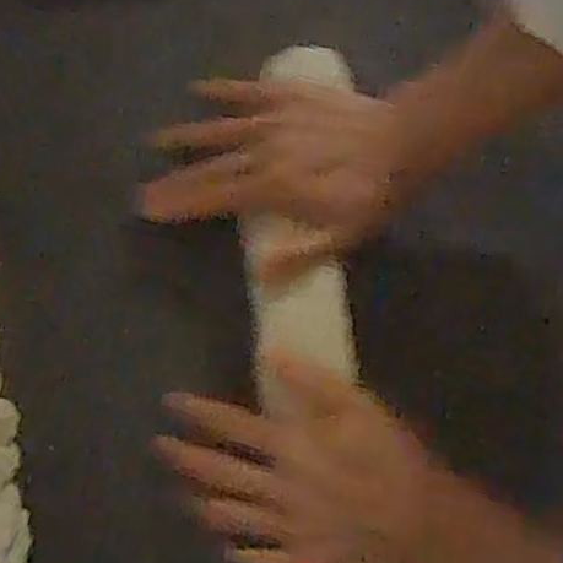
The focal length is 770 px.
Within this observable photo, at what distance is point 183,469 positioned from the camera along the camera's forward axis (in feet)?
1.611

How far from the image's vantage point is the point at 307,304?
492 millimetres

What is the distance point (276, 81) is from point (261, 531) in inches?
11.15

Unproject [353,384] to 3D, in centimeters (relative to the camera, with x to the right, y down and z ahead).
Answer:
(4.2, 6.0, 48.5)

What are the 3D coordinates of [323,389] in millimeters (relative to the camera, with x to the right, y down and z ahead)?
(24, 64, 485)

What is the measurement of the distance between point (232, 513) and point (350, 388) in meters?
0.103

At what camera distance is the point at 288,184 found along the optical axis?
0.496m

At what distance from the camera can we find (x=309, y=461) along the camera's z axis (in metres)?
0.474

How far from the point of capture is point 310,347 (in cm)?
49.0

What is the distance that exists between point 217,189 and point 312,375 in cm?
13.4

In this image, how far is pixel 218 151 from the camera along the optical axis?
51.8 cm

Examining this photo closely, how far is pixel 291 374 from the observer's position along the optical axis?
48.9cm

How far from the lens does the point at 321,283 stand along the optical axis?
1.607 ft

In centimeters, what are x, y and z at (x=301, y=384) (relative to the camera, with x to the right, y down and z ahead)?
(1.0, 6.1, 48.8)

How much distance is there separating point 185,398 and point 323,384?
0.092 m

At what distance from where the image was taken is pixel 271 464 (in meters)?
0.479
